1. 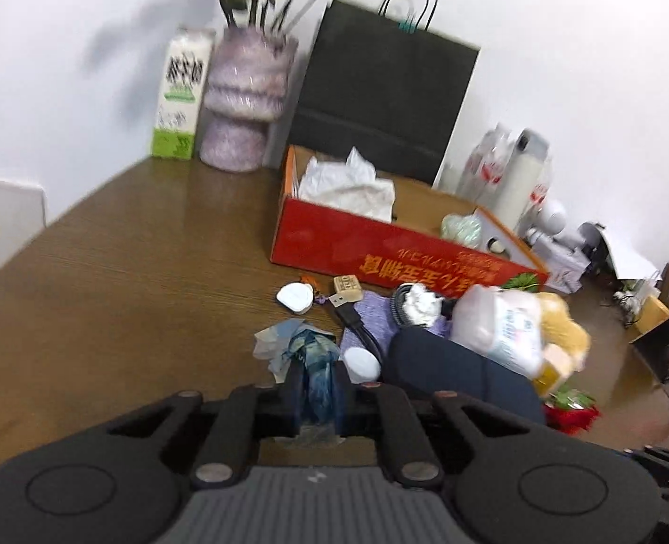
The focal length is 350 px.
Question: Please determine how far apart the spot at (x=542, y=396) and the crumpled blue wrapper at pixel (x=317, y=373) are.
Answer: About 24.3 centimeters

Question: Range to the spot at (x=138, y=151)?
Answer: About 60.6 centimeters

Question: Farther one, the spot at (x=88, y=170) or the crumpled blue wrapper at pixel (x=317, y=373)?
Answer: The spot at (x=88, y=170)

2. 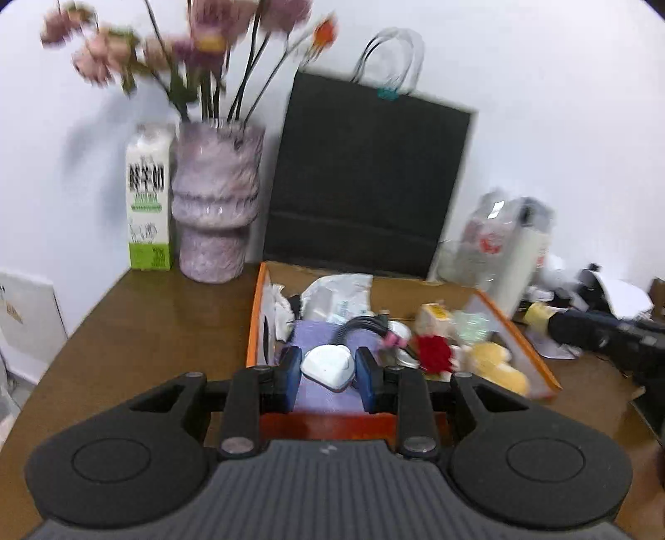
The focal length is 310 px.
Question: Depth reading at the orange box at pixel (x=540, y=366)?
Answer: About 29.2 centimeters

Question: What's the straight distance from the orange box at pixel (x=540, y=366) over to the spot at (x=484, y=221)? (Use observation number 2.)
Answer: About 30.3 centimeters

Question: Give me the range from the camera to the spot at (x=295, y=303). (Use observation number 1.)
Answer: About 27.8 centimeters

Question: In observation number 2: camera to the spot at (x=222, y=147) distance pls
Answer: About 34.6 centimeters

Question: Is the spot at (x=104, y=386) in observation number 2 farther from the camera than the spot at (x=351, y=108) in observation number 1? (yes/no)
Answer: No

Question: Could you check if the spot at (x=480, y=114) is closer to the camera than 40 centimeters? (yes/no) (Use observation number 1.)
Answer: No

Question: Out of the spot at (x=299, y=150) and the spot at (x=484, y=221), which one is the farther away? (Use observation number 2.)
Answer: The spot at (x=484, y=221)

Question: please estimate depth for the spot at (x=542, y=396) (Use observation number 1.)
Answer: About 25.6 centimeters

